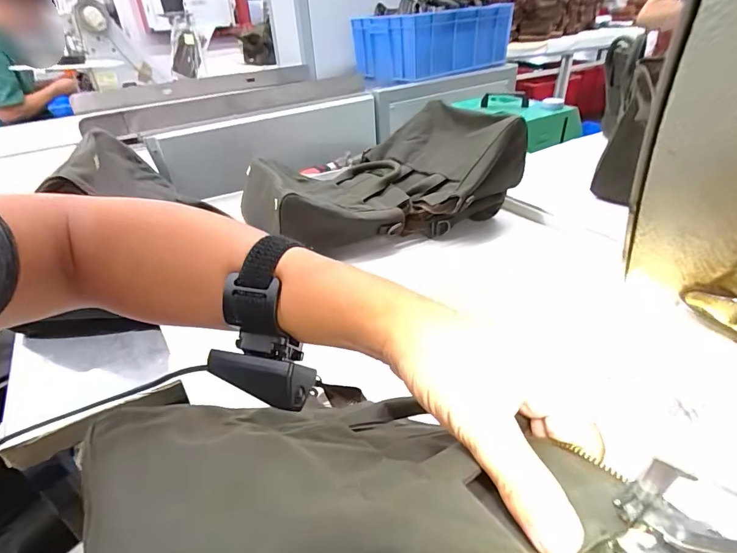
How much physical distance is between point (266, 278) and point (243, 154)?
3.338 feet

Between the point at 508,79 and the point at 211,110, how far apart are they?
1.097 meters

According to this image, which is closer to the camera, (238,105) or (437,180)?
(437,180)

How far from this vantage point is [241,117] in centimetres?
114.7

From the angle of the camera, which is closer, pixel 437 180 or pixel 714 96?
pixel 714 96

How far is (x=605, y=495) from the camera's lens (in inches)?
7.00

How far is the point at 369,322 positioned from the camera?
22.6cm

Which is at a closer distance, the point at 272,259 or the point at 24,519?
the point at 272,259

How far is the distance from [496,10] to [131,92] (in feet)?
4.334

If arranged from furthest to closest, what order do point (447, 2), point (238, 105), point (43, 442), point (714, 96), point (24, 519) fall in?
point (447, 2)
point (238, 105)
point (24, 519)
point (43, 442)
point (714, 96)

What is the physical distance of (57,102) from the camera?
83.60 inches

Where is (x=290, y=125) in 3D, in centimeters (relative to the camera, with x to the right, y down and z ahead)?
(-22.5, -43.2, 119.5)

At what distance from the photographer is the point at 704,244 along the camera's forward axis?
9.0 centimetres

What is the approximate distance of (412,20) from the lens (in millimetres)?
1342

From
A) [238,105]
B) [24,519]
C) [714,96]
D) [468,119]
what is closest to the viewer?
[714,96]

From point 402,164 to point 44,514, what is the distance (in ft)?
2.499

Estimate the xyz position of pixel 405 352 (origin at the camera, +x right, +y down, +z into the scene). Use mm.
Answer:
(19, 39, 215)

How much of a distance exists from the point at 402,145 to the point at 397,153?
1.9 centimetres

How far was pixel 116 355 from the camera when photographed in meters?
0.519

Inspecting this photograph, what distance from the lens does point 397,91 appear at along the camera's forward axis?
1.355 m

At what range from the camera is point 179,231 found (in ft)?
0.876

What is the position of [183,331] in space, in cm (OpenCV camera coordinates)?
(-23.5, 7.0, 52.8)

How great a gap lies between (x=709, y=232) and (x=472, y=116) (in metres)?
0.703
